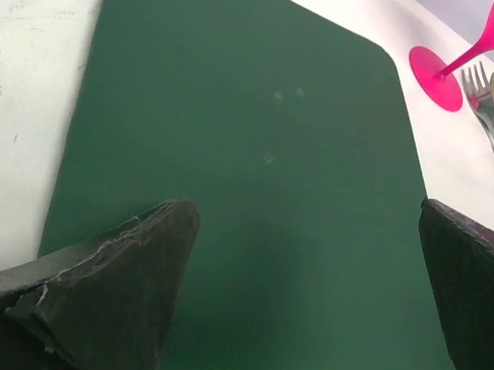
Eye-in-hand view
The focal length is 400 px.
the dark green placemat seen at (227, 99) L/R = left
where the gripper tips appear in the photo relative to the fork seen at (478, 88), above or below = below
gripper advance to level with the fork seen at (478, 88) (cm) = 23.6
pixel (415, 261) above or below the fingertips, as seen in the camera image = below
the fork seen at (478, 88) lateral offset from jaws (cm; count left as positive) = -17.6
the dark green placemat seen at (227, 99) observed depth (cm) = 21.1
